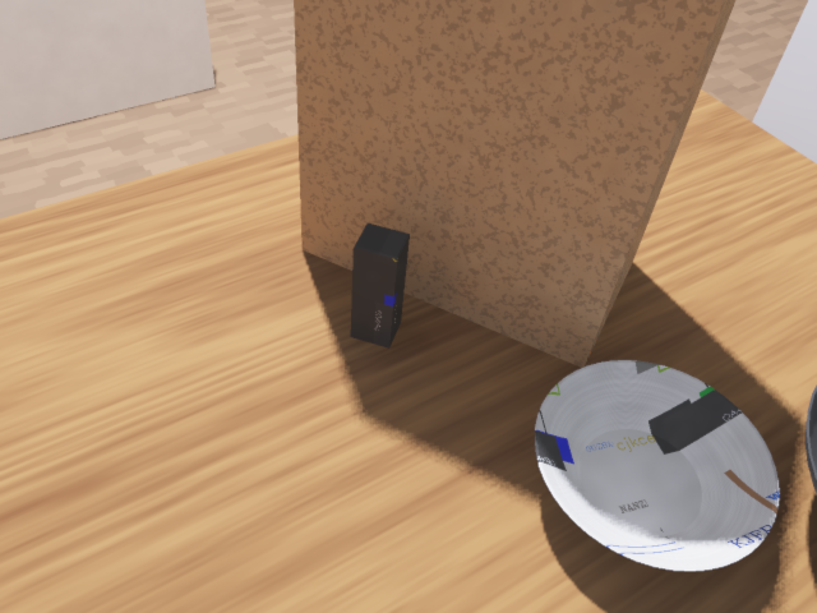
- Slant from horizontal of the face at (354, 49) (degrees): 90
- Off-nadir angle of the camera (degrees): 44
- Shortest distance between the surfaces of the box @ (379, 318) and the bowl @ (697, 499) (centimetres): 9
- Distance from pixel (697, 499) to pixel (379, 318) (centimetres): 17
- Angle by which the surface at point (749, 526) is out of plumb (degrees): 47
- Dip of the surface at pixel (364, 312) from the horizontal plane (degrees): 90
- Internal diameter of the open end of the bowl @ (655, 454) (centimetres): 10
